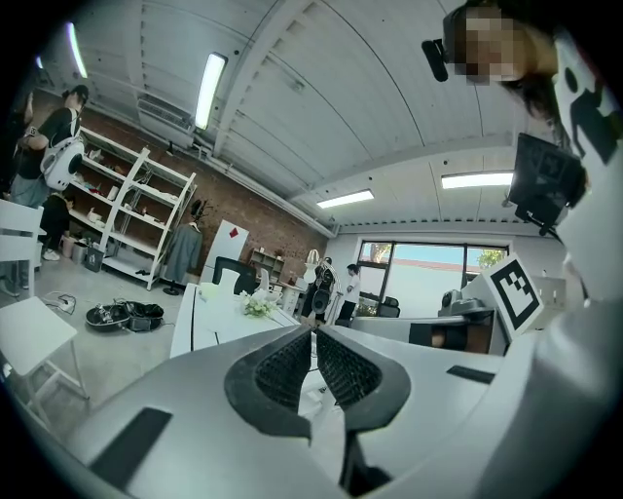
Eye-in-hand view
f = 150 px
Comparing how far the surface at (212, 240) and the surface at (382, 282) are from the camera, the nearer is the surface at (212, 240).
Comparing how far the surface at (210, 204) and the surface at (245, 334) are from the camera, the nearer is the surface at (245, 334).
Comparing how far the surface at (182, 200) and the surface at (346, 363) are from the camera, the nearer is the surface at (346, 363).
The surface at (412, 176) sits 1.81 m from the camera.
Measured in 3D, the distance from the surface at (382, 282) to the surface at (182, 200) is 4.41 m.
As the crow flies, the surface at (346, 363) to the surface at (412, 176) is 2.54 m.
